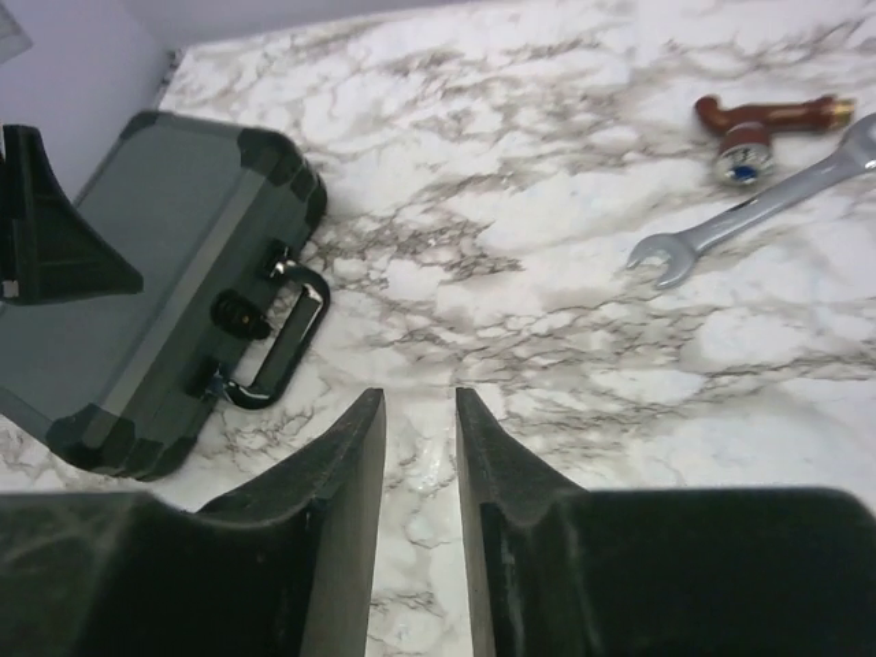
- the handle at <303, 322> depth from viewpoint: 476 millimeters.
- left or right the handle at <303, 322>: Left.
